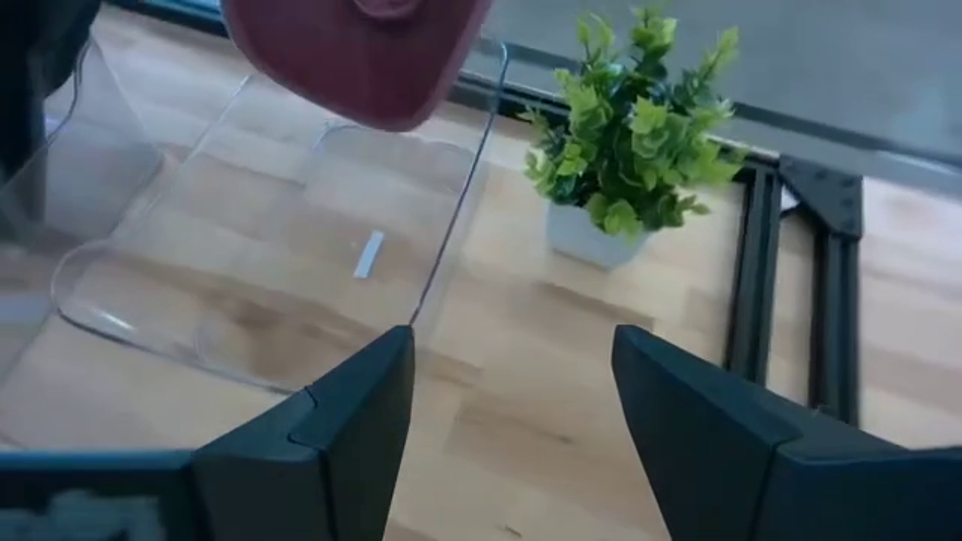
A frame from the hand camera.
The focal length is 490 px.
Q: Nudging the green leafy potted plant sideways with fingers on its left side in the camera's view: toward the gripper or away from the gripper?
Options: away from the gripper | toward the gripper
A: away from the gripper
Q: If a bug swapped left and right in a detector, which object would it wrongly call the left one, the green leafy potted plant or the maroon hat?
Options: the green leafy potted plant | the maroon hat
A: the green leafy potted plant
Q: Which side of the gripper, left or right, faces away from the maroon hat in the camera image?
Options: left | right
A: right
